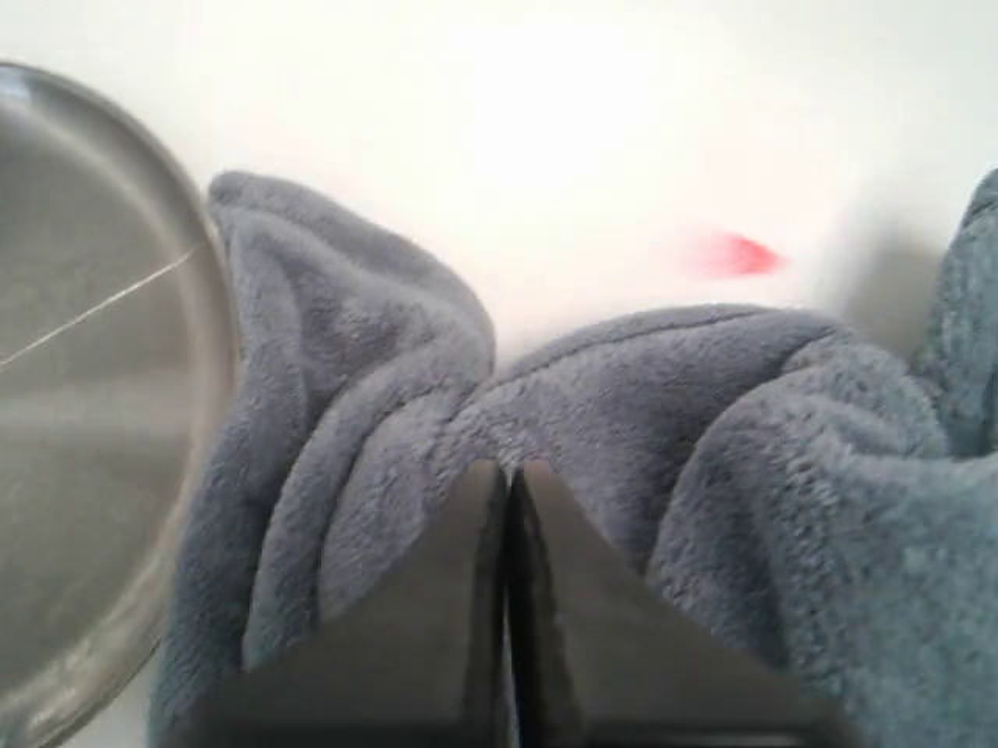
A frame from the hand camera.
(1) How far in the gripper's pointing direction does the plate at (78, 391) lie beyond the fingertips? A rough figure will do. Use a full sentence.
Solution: The forward distance from the fingertips along the gripper's axis to the plate at (78, 391) is 16 cm.
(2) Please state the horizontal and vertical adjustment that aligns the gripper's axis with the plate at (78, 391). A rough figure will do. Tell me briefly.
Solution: It's 15 cm left and 4 cm down.
